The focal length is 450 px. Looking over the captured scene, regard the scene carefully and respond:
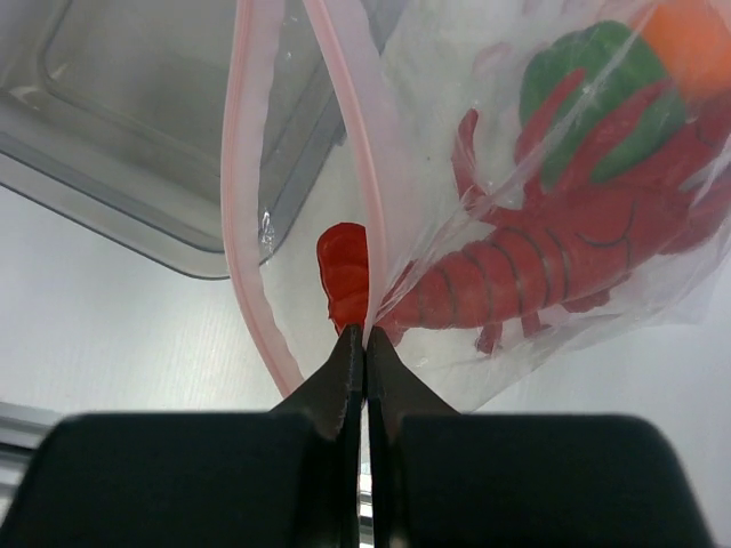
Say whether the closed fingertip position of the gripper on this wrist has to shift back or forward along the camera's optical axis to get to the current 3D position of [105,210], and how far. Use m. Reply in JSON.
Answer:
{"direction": "forward", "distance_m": 0.078}

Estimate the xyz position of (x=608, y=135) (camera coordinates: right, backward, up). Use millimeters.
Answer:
(146, -271, 88)

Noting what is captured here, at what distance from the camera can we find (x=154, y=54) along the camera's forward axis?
319mm

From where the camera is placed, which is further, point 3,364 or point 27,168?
point 3,364

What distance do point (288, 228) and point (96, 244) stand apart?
13.7cm

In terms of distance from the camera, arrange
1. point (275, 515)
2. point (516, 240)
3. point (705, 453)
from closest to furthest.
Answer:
point (275, 515) → point (516, 240) → point (705, 453)

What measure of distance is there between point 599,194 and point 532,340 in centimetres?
10.7

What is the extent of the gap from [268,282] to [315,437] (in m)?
0.278

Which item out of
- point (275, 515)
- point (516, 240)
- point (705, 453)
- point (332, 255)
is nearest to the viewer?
point (275, 515)

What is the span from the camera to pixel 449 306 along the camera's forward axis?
210 mm

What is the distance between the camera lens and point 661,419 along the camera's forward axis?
0.300 meters

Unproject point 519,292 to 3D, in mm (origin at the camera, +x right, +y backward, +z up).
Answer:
(73, -220, -7)

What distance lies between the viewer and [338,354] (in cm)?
11.6

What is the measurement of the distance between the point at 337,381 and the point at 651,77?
0.946ft

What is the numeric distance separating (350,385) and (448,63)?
299 mm

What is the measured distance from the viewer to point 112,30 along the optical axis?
0.320m

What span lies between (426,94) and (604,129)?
122mm

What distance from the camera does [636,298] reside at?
299 millimetres

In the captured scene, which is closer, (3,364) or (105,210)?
(105,210)

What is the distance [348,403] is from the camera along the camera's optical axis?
85mm

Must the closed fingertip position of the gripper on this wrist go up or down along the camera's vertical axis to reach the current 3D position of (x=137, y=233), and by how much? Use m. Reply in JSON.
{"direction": "up", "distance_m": 0.042}

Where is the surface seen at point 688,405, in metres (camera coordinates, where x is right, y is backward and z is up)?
(0.216, -0.301, -0.086)

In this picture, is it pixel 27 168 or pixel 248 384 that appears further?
pixel 248 384

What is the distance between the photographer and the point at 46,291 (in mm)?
311

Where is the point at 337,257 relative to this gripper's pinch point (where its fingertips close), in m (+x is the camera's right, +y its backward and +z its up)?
(-0.011, -0.027, 0.028)

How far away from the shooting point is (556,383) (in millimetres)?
303

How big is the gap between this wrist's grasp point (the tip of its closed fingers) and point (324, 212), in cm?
17.7
